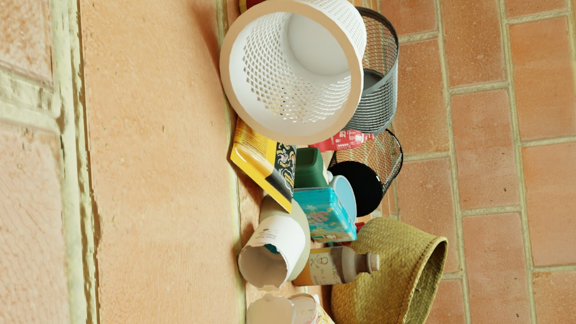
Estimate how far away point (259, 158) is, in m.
0.836
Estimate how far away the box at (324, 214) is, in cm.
106.0
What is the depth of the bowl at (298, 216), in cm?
90.1
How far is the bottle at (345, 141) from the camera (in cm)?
118.9
